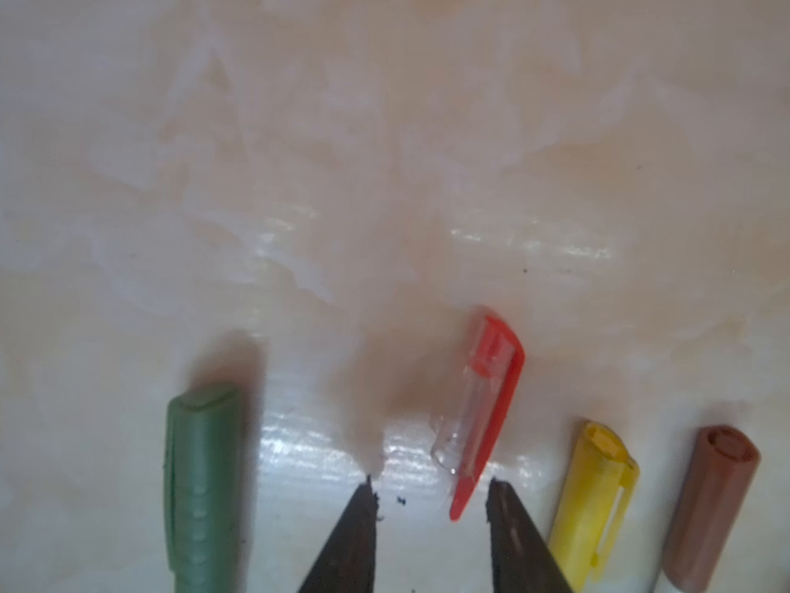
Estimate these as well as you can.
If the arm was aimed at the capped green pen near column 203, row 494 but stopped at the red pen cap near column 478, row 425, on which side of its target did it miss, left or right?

right

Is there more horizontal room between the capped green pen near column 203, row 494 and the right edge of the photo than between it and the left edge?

yes

